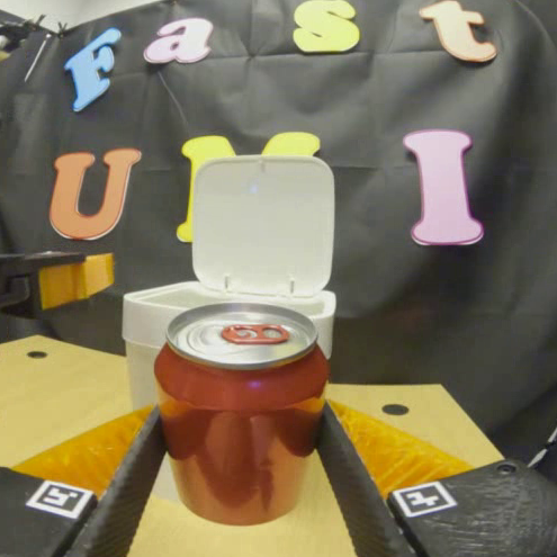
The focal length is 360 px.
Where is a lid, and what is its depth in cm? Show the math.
Pixel: (263, 208)
Endpoints: (192, 225), (333, 225)
Apparent span = 333 - 192 = 141 px
Actual span ≈ 19.3 cm
Distance from the camera = focal length * actual span / apparent span = 360 * 19.3 / 141 = 49.3 cm
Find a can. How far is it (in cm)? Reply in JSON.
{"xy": [243, 369], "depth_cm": 9.9}
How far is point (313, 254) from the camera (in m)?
0.457
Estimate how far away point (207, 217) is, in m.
0.494
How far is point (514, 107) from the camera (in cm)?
63.0
